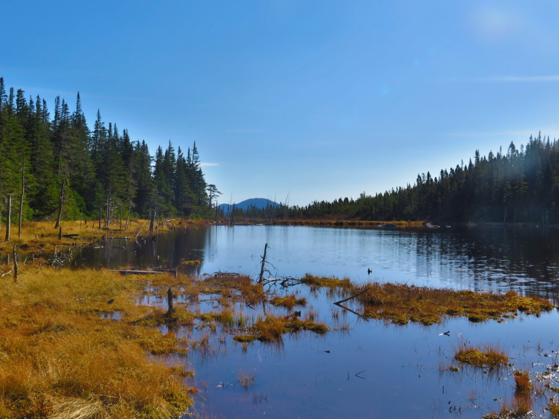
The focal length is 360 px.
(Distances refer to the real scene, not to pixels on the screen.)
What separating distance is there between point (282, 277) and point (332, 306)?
7.15m

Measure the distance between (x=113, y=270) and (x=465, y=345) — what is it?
74.2ft

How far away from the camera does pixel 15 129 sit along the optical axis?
51300 mm

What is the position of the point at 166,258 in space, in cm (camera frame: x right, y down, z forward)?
(-1132, 494, 3616)

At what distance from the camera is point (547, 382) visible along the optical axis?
10360 mm

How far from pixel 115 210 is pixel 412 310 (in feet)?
220

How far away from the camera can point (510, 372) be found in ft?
36.7

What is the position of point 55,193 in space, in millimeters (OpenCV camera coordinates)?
(-35660, -2555, 56938)

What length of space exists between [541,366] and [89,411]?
12971 mm

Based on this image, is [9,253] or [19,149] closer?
[9,253]

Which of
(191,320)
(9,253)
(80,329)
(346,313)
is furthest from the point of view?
(9,253)

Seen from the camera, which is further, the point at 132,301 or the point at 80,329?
the point at 132,301

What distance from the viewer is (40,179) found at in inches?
2223

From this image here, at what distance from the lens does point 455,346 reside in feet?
44.4

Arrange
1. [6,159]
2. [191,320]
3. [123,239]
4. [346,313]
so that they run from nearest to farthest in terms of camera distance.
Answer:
[191,320], [346,313], [6,159], [123,239]

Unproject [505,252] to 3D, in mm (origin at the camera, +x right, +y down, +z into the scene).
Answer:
(29103, 5524, 47297)

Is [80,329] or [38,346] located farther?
[80,329]

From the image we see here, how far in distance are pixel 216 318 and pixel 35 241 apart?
115ft

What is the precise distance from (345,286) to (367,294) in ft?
11.3

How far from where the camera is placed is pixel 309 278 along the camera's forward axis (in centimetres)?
2684

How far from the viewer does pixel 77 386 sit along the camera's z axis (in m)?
7.88

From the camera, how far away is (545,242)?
5935cm

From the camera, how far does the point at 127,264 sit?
3002 centimetres
